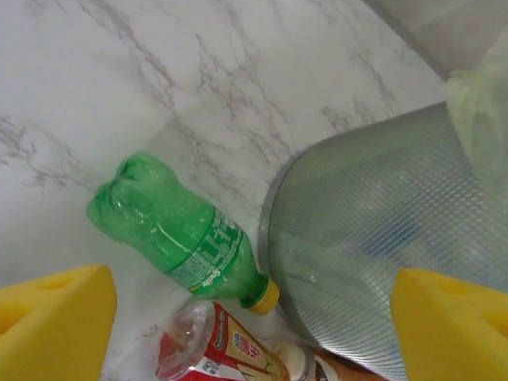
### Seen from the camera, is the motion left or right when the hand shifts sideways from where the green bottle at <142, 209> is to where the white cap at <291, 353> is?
right

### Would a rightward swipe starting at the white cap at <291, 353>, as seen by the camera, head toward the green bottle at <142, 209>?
no

